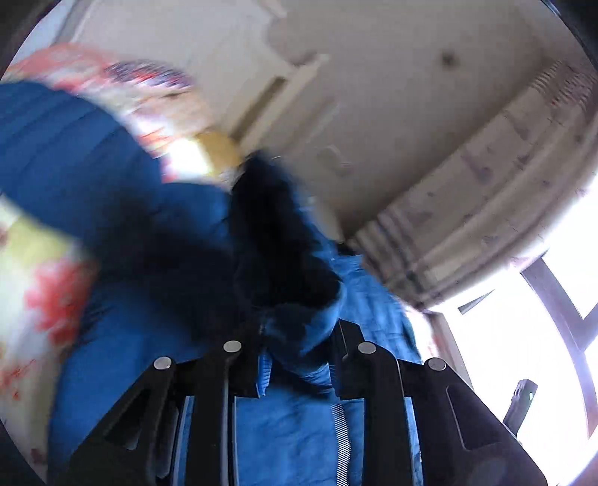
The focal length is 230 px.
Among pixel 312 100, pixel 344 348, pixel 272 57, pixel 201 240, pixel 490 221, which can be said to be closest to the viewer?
pixel 344 348

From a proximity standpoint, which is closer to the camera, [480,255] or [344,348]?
[344,348]

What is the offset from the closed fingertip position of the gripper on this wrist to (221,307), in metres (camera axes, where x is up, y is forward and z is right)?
(-0.024, 0.080, -0.077)

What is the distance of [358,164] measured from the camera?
105.4cm

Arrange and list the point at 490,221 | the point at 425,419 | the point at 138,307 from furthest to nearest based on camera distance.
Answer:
the point at 490,221
the point at 138,307
the point at 425,419

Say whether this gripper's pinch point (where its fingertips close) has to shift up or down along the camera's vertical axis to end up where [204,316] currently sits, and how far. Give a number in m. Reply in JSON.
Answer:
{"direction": "down", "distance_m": 0.028}

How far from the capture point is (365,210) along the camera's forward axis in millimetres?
1211

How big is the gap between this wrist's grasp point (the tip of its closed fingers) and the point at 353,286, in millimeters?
289

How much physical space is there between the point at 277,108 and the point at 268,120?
6.6 centimetres

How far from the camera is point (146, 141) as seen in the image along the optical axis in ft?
0.809

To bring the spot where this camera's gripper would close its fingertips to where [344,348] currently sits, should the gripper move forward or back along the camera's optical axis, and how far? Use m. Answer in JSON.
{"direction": "back", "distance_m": 0.049}

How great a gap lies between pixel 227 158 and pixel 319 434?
0.870 m

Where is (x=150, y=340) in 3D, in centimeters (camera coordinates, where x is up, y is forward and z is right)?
(-7.1, 13.8, -11.5)

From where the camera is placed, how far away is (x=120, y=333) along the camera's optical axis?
120mm

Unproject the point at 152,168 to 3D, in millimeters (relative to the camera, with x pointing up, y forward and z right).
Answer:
(83, 195, -155)

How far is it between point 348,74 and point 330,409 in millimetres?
1104

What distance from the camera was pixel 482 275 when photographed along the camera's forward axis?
526 mm

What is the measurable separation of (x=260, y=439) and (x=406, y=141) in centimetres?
120.5

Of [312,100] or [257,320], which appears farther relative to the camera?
[312,100]

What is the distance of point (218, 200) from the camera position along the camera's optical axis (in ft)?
0.996

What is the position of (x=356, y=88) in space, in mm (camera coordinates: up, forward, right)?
(697, 822, 247)

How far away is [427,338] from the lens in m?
0.568

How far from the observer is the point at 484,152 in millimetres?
722

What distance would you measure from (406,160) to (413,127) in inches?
7.07

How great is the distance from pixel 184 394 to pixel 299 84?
1017mm

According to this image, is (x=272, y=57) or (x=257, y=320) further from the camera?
(x=272, y=57)

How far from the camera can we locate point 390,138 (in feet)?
3.169
